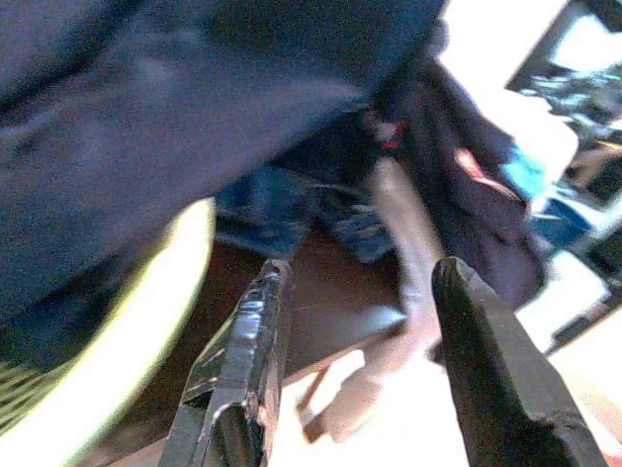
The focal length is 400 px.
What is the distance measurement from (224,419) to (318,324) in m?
0.22

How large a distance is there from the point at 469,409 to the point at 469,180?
1.040 ft

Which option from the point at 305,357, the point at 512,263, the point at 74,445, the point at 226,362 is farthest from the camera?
the point at 512,263

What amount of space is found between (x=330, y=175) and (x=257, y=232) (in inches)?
3.49

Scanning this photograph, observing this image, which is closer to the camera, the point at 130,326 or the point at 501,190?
the point at 130,326

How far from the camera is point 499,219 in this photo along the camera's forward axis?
14.15 inches

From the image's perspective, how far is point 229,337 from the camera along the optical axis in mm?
72

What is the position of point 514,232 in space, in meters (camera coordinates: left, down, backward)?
(-0.185, -0.001, -0.363)

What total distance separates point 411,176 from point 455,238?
0.225 feet

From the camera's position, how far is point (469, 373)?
3.08 inches

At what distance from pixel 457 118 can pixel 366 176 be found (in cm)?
10.2

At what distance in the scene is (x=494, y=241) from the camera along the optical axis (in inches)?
14.07

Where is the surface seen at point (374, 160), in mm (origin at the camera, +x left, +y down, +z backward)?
(-57, -65, -362)

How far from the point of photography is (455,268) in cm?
9.4

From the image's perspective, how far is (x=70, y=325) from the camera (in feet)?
0.47

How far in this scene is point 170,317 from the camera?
0.359 ft

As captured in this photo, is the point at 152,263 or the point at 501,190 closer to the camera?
the point at 152,263

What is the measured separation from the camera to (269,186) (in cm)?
27.2

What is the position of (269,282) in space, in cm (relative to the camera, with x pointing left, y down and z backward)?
(0.9, 1.1, -9.2)

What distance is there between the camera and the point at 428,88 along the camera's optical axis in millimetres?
378

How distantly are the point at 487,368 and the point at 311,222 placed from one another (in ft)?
0.90

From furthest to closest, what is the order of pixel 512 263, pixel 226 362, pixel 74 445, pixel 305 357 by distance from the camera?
pixel 512 263 → pixel 305 357 → pixel 74 445 → pixel 226 362
